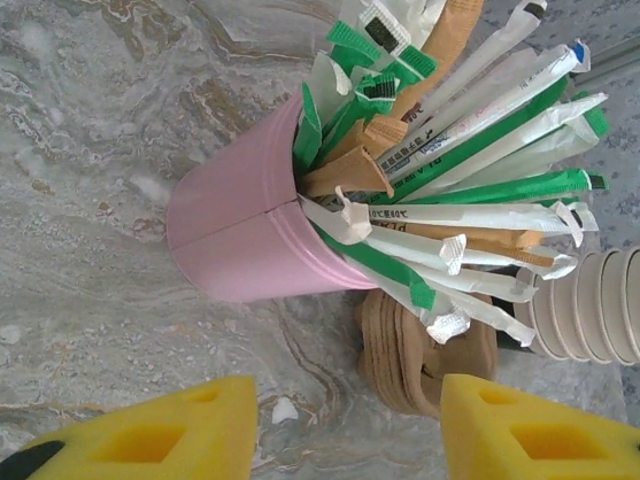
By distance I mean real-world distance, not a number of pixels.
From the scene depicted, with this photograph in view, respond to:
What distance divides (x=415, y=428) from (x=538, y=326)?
145mm

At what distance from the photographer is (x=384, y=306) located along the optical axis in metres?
0.321

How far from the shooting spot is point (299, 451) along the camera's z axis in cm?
33.4

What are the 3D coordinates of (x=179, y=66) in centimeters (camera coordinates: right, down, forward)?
(-10.0, -12.5, 32.4)

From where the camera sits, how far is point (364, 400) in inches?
14.77

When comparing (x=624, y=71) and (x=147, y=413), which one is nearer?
(x=147, y=413)

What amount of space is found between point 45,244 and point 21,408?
8.8cm

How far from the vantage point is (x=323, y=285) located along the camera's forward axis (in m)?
0.218

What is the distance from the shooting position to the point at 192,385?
0.977ft

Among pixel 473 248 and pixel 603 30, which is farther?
pixel 603 30

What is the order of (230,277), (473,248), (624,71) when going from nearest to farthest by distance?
1. (473,248)
2. (230,277)
3. (624,71)

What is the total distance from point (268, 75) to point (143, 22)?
0.324ft

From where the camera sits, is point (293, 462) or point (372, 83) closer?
point (372, 83)

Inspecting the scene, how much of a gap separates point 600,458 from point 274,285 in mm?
194

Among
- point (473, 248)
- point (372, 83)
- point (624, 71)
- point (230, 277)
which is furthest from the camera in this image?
point (624, 71)

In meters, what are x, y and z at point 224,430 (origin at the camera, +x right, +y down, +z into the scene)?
(-0.015, 0.031, 0.074)

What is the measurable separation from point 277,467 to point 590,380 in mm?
488

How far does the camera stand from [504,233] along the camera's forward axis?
169 millimetres

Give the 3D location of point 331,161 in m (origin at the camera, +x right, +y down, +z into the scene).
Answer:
(0.004, -0.026, 0.151)

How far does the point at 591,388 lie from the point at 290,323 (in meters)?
0.488

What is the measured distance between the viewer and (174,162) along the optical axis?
312 mm

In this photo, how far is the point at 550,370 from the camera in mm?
548

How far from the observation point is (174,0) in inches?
12.96
